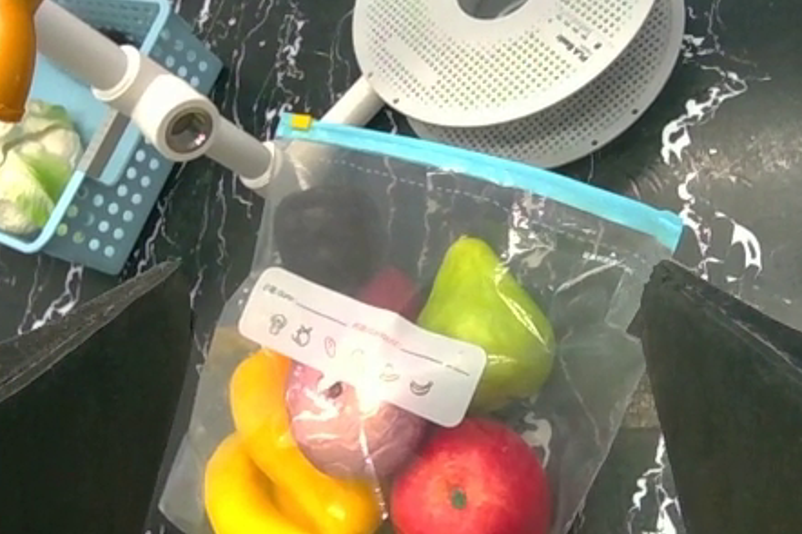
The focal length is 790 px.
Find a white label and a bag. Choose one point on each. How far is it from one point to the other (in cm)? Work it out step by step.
White label: at (340, 335), depth ≈ 37.0 cm
Bag: at (420, 376), depth ≈ 35.2 cm
Gap across the image ≈ 4.0 cm
Depth gap = 37.0 − 35.2 = 1.8 cm
Total distance = √(gap across the image² + depth gap²) = √(4.0² + 1.8²) = 4.4 cm
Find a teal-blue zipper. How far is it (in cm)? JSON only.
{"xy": [499, 171], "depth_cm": 41.5}
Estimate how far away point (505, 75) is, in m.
0.444
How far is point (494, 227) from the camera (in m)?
0.409
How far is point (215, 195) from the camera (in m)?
0.599
